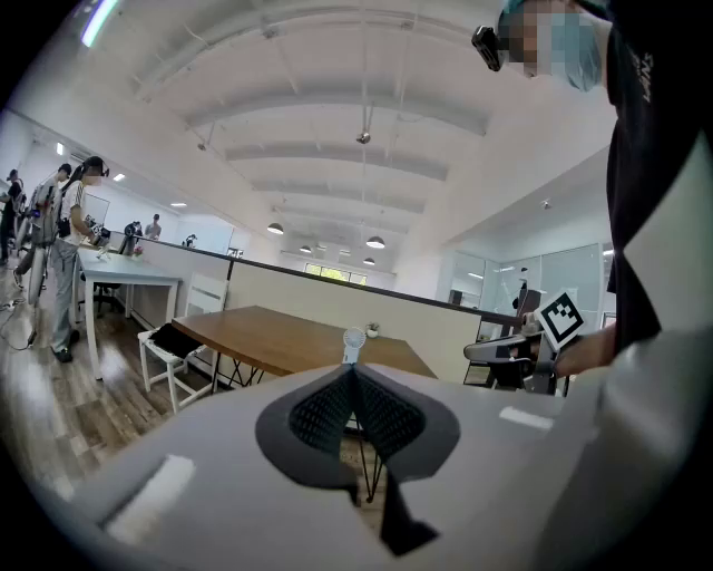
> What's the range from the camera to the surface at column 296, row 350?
0.553 metres
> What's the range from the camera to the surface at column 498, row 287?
3.588 metres
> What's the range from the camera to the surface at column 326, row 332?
0.838 metres
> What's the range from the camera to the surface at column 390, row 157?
3.012 metres
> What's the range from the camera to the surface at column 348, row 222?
5.529 metres
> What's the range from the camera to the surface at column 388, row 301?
1.012 metres
